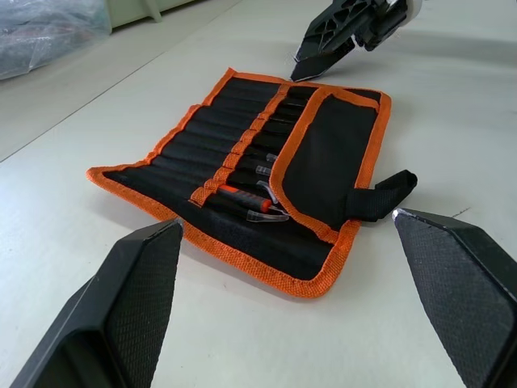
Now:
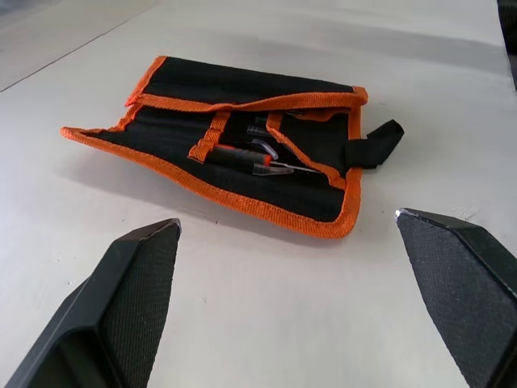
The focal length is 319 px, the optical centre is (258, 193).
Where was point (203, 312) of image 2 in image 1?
[217, 285]
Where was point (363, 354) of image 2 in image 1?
[347, 321]
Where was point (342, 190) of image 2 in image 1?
moved
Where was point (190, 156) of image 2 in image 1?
moved
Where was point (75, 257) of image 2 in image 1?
hidden
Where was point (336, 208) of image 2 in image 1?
moved
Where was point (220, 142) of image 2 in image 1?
moved
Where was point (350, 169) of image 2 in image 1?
moved
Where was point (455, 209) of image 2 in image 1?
[445, 203]
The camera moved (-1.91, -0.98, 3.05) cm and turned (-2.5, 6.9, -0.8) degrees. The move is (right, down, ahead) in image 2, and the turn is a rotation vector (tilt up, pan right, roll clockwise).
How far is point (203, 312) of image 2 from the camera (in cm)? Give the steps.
Same point in image 1: (217, 285)
Lens distortion: small
Without the rotation = (217, 285) rotated by (2.5, -6.9, 0.8) degrees = (177, 271)
Shift in y = 271 - 312 = -41 px
Pixels from centre = 271 - 193 = 78 px
Depth = (focal length * move down - pixels from centre * move ahead) / shift = (319 * (-0.98) - 78 * 3.05) / (-41) = (-312.62 - 237.9) / (-41) = -550.52 / (-41) = 13.4 cm
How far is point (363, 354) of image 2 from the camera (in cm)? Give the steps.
Same point in image 1: (347, 321)
Lens distortion: small
Without the rotation = (347, 321) rotated by (2.5, -6.9, 0.8) degrees = (304, 303)
Shift in x = 304 - 363 = -59 px
Pixels from centre = 304 - 258 = 46 px
Depth = (focal length * move right - pixels from centre * move ahead) / shift = (319 * (-1.91) - 46 * 3.05) / (-59) = (-609.29 - 140.3) / (-59) = -749.59 / (-59) = 12.7 cm
